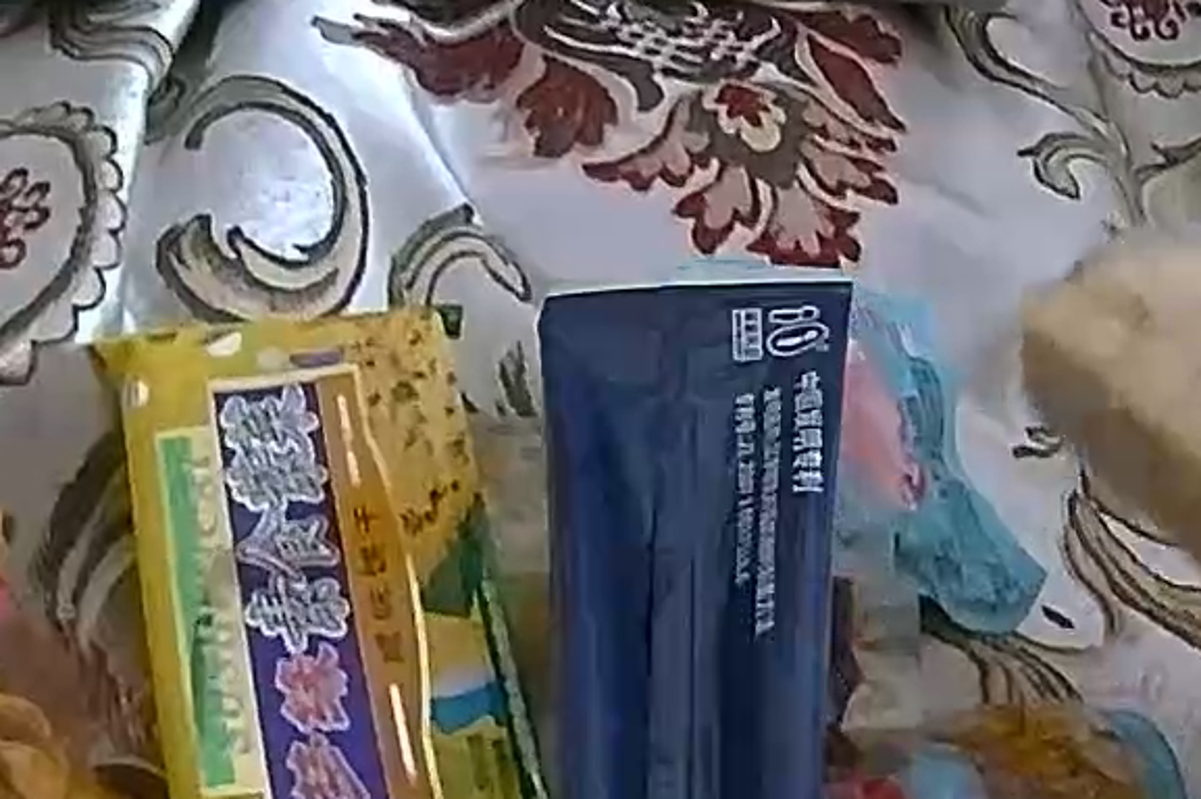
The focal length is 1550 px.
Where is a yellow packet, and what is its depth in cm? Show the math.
Location: (356, 797)
Endpoints: (152, 679), (499, 610)
Apparent size = sqrt((499 - 152)^2 + (679 - 610)^2) = 354 px
True size: about 5.0 cm
Depth = focal length * true size / apparent size = 1550 * 5.0 / 354 = 21.9 cm
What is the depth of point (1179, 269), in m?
0.248
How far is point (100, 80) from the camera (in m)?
0.279
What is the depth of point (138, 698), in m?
0.209
